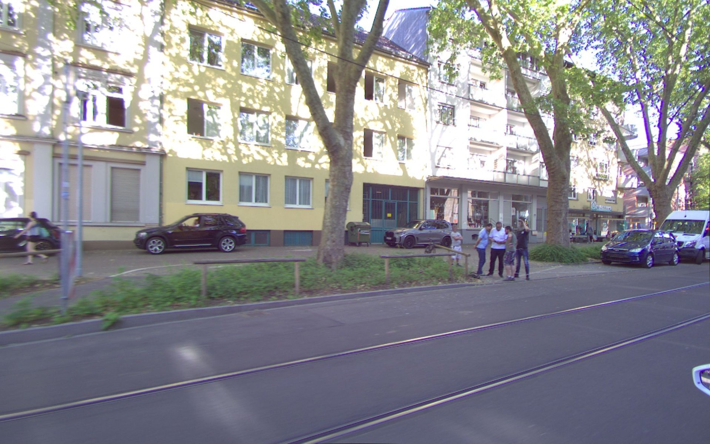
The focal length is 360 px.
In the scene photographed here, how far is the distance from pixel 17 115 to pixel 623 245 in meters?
26.3

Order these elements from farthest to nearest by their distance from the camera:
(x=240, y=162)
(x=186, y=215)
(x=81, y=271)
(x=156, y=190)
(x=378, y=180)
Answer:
(x=378, y=180) → (x=240, y=162) → (x=156, y=190) → (x=186, y=215) → (x=81, y=271)

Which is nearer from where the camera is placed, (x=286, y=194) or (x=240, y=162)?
(x=240, y=162)

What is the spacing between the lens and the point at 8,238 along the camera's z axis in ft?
44.1

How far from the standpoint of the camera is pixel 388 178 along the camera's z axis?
2474 centimetres

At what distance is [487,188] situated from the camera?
29698 millimetres

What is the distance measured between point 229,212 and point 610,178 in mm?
40116

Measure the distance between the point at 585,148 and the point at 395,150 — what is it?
2385 centimetres

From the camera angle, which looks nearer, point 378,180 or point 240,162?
point 240,162

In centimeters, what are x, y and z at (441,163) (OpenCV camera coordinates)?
(636, -444, 2758)

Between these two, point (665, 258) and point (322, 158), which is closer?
point (665, 258)

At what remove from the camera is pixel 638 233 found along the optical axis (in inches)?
714

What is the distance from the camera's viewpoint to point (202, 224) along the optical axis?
16.4 meters

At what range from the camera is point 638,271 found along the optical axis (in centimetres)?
1327

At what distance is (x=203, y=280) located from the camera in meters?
6.87

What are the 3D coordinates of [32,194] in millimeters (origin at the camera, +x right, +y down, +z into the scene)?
(-13990, -1244, 15665)

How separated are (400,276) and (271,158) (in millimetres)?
13007

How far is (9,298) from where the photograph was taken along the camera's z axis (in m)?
6.64

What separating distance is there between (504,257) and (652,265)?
29.3 feet

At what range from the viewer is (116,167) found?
1735 cm

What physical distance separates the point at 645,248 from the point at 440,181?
1382cm

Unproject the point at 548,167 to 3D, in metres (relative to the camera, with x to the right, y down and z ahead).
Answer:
(8.61, -2.49, 16.44)

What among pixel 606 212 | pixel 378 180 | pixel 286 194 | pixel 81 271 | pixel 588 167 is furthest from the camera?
pixel 606 212
